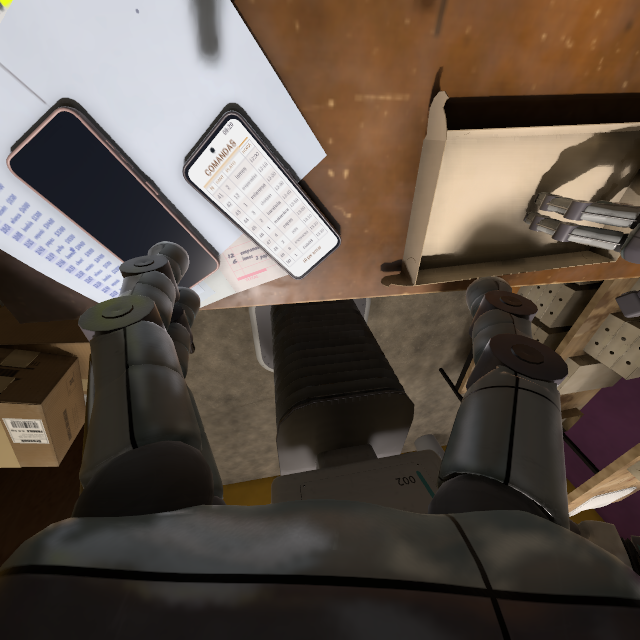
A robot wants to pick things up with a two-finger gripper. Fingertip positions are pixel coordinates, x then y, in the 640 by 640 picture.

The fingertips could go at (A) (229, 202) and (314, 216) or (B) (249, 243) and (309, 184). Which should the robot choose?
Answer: B

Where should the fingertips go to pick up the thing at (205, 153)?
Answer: [[243, 237], [302, 176]]

